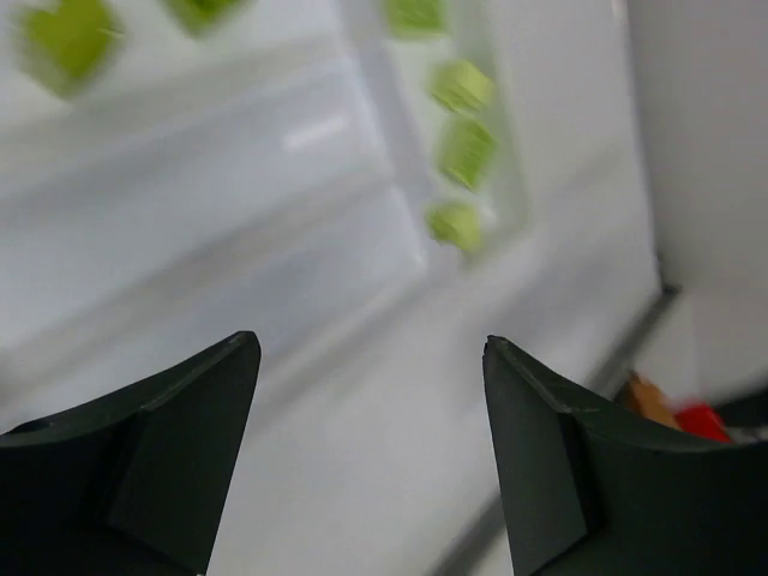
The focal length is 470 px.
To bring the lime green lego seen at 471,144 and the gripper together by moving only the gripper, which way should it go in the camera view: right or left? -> right
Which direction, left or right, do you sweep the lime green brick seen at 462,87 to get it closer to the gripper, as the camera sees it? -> left
